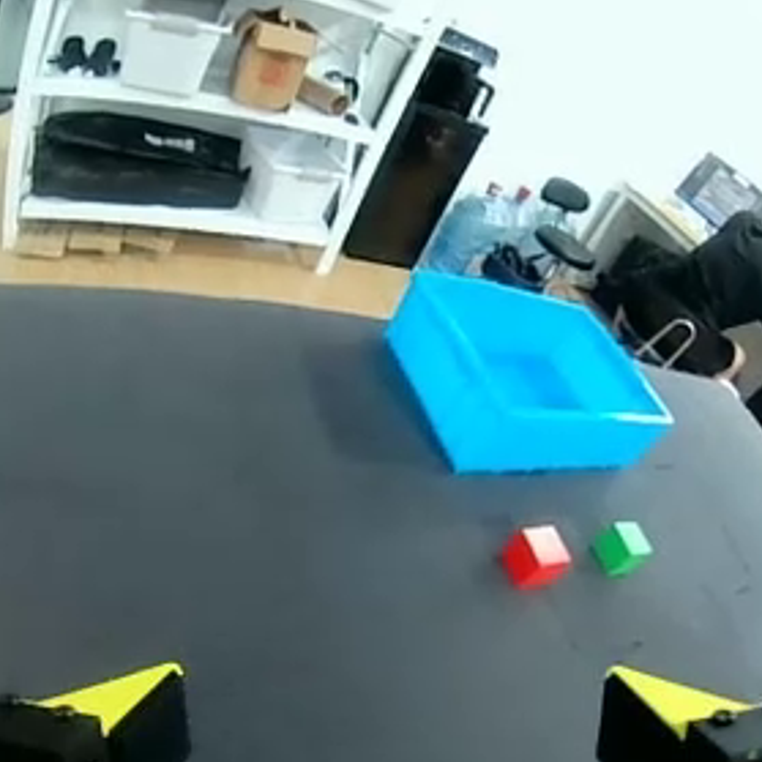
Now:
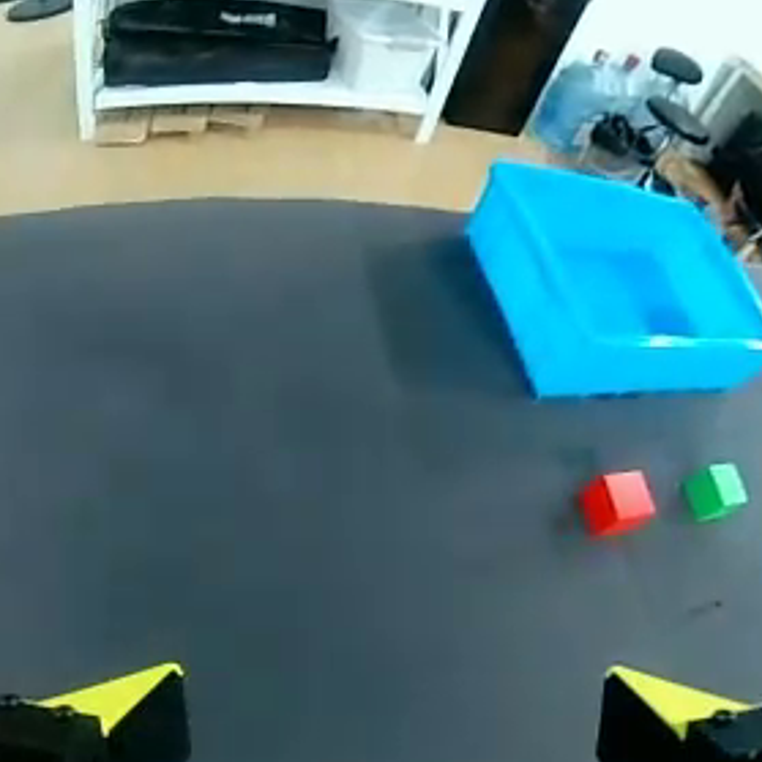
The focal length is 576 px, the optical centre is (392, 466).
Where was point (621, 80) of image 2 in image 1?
[512, 212]
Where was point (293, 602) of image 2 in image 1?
[250, 641]
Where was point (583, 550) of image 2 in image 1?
[508, 598]
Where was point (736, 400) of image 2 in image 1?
[631, 475]
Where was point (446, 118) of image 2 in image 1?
[345, 251]
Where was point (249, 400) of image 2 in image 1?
[200, 463]
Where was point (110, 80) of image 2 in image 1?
[37, 189]
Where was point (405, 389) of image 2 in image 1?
[339, 461]
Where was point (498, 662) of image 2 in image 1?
[445, 696]
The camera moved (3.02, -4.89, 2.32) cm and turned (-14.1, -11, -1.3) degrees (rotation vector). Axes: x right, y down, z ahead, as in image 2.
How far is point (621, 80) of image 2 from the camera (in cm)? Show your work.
Match in image 1: (512, 212)
Lens distortion: too large to triangulate
Estimated depth ≈ 174.9 cm
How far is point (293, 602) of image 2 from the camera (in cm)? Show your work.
Match in image 1: (250, 641)
Lens distortion: too large to triangulate
Estimated depth ≈ 26.9 cm
